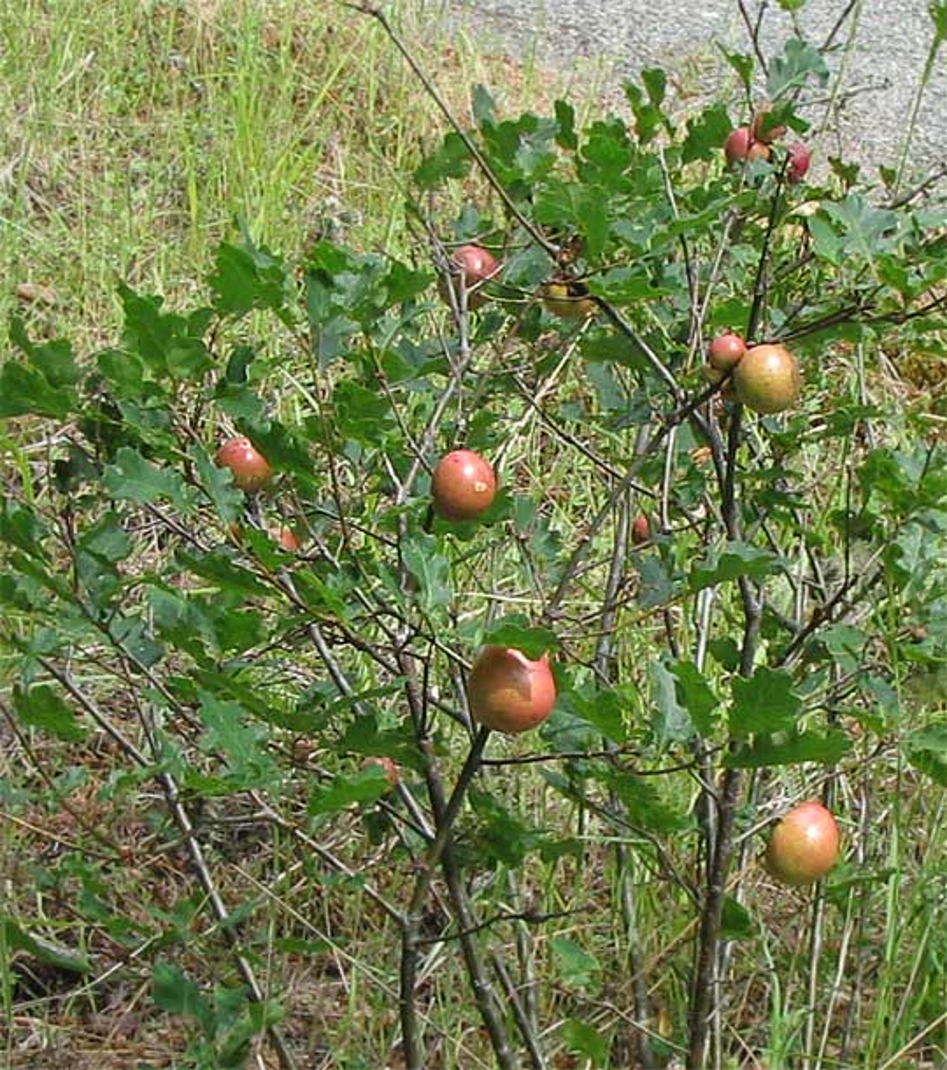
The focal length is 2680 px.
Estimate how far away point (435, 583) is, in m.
2.005
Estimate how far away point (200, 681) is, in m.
2.069
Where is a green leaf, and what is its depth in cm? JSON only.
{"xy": [791, 749], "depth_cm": 200.5}
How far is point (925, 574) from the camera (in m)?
2.283
